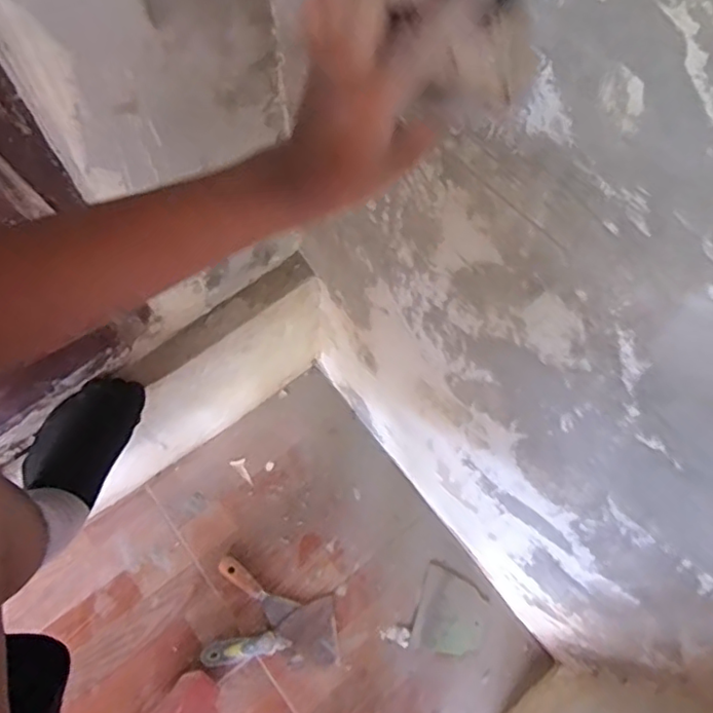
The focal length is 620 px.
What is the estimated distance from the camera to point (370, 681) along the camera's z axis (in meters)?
0.953

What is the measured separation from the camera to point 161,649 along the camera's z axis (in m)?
0.955

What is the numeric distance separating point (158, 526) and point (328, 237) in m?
0.608

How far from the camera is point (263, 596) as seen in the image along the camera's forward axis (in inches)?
38.70

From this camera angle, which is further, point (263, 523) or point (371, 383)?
point (263, 523)

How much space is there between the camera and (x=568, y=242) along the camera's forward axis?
369mm

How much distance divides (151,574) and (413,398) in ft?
1.767

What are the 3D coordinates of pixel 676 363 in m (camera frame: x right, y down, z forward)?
(0.182, 0.004, 0.354)

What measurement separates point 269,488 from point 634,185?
0.853m

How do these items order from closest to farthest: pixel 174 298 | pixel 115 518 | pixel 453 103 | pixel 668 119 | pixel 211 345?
pixel 668 119 → pixel 453 103 → pixel 174 298 → pixel 211 345 → pixel 115 518

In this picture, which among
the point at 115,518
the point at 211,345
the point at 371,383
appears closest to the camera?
the point at 211,345

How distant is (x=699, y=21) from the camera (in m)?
0.235

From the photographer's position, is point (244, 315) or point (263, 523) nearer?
point (244, 315)

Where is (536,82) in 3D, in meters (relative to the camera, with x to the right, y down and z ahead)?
(0.092, -0.140, 0.319)

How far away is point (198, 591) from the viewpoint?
0.983 metres

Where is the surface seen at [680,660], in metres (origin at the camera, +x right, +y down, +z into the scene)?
(0.305, 0.285, 0.584)

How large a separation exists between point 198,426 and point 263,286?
31.2cm

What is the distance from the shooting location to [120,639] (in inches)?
37.85

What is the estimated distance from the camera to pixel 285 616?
97.6 centimetres

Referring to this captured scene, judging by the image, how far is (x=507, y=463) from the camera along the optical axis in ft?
2.135

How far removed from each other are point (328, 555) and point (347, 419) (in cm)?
22.8

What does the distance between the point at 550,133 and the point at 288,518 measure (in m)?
0.828
